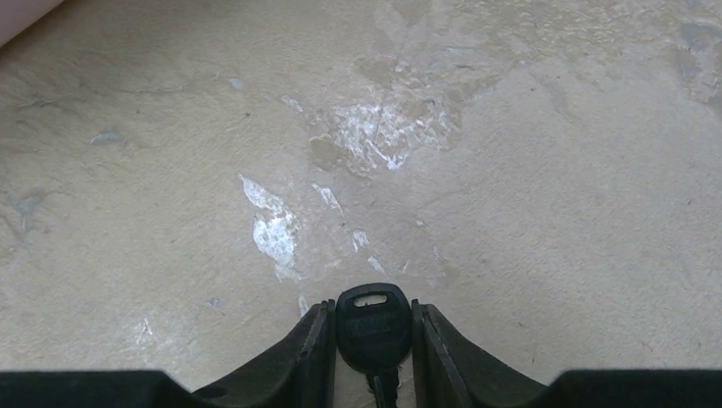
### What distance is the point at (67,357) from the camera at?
6.1 inches.

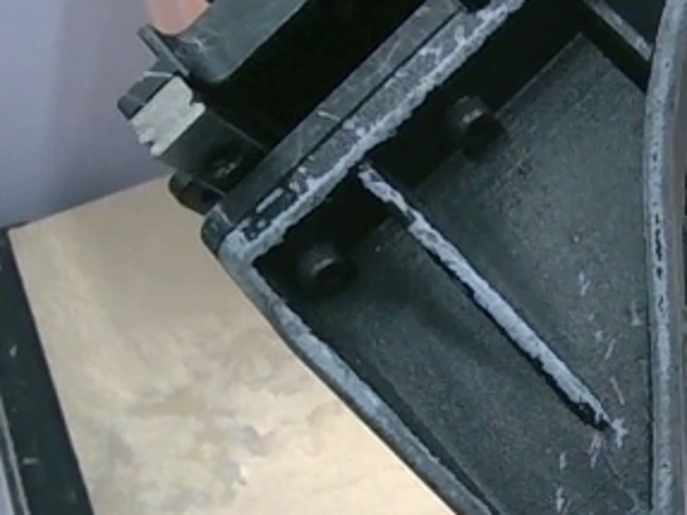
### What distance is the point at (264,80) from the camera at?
5.9 inches.

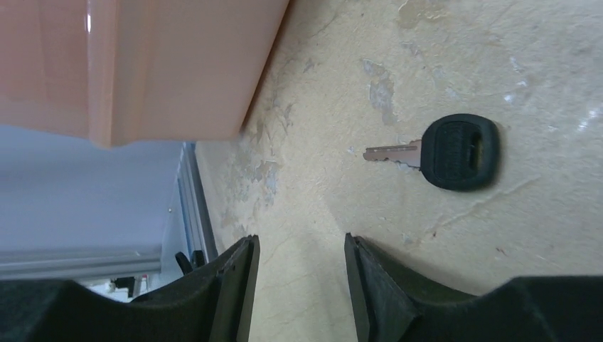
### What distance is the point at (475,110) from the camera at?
4.2 inches.

